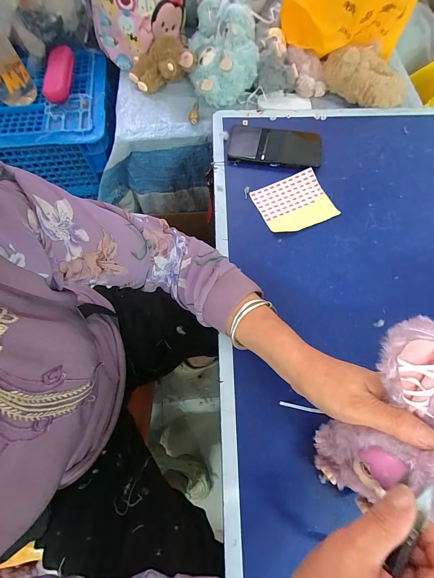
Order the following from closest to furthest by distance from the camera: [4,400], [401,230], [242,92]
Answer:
1. [4,400]
2. [401,230]
3. [242,92]

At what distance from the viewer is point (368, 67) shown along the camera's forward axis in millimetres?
530

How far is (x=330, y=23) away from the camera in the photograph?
509 mm

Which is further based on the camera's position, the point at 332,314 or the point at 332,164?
the point at 332,164

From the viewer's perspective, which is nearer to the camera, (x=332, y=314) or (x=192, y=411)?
(x=332, y=314)

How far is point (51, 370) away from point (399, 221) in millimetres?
539

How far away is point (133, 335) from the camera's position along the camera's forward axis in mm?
510

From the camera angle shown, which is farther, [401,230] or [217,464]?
[217,464]

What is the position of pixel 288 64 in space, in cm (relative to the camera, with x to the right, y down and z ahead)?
(14.7, -46.2, 55.5)

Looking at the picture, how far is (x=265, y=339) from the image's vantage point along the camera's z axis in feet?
0.97

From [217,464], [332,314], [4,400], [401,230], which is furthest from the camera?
[217,464]

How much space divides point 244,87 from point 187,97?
0.389ft

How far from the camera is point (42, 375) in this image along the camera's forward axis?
0.26 metres

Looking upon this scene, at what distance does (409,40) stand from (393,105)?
0.93m

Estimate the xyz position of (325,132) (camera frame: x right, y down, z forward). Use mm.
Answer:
(206, -297, 512)

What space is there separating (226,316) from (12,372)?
211 mm

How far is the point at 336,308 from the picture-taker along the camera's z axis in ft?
1.30

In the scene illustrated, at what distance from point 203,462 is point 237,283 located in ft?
2.23

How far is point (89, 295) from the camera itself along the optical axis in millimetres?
471

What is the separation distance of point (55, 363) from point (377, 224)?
495 mm

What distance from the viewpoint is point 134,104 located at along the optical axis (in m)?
0.54

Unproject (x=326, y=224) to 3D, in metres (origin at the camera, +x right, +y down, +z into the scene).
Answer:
(0.180, -0.105, 0.442)

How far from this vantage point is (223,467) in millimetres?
324
